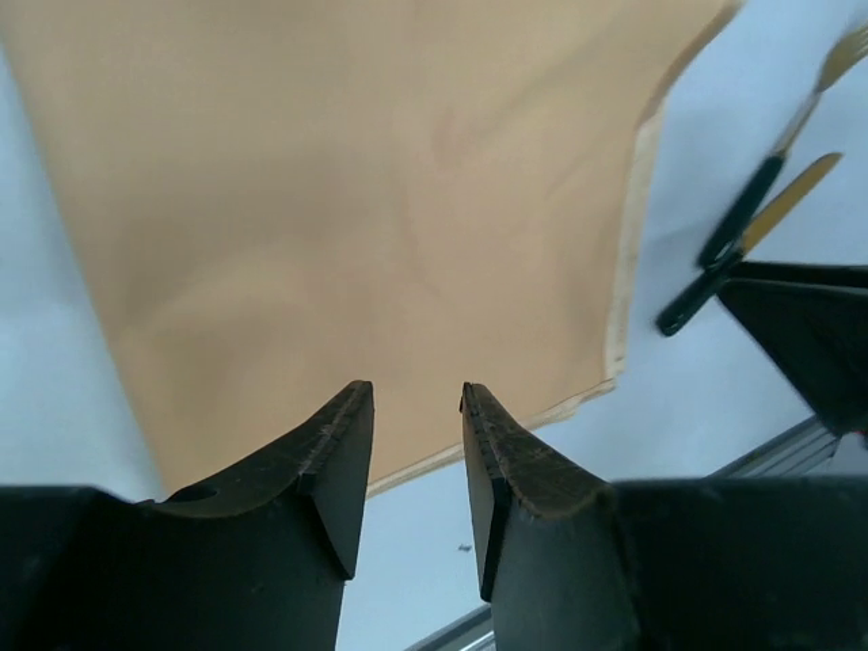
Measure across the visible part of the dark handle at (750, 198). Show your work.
Real span ≈ 8.3 cm
Edge pixels: (706, 268), (779, 155)
Span in the image = √((779 − 706)² + (268 − 155)²) = 135 px
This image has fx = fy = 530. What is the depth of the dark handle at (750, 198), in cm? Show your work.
Distance = focal length × real span ÷ span in the image = 530 × 8.3 ÷ 135 = 32.6 cm
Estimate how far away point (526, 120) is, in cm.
22.3
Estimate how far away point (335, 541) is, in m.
0.108
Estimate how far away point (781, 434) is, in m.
0.572
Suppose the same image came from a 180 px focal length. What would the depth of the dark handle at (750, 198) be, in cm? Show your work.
Distance = focal length × real span ÷ span in the image = 180 × 8.3 ÷ 135 = 11.1 cm
